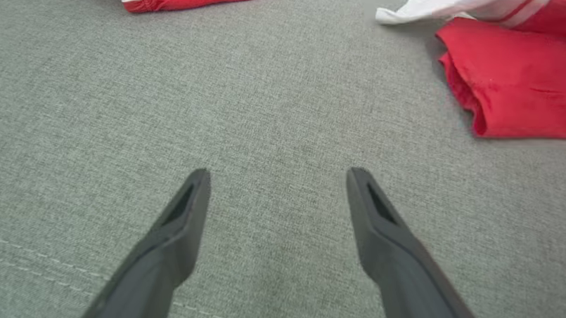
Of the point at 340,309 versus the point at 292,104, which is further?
the point at 292,104

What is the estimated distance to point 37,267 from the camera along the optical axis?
0.141m

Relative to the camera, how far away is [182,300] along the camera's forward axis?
14.4 centimetres

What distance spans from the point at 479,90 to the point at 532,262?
109mm

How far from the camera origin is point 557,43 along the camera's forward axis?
0.264 meters

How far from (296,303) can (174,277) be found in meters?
0.084

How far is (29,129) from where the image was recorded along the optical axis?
162mm

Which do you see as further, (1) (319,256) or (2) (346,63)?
(2) (346,63)

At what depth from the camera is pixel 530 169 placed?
21.0cm

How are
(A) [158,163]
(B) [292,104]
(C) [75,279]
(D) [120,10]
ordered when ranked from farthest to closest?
(D) [120,10]
(B) [292,104]
(A) [158,163]
(C) [75,279]

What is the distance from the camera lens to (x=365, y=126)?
20.5cm

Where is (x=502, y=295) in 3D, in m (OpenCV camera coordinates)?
(0.106, 0.067, 0.161)

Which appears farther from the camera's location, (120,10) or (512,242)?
(120,10)

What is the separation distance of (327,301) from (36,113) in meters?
0.171

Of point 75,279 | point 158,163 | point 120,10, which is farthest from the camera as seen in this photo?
point 120,10

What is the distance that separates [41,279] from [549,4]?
14.43 inches

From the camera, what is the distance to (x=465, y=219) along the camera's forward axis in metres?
0.180

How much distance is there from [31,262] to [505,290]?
221mm

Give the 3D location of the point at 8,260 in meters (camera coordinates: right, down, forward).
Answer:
(-0.121, 0.045, 0.141)

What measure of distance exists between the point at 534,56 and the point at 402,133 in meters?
0.140

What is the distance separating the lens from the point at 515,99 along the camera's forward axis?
225mm

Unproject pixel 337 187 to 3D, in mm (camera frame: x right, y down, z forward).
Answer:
(28, 15, 176)

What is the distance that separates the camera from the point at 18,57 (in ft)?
0.612
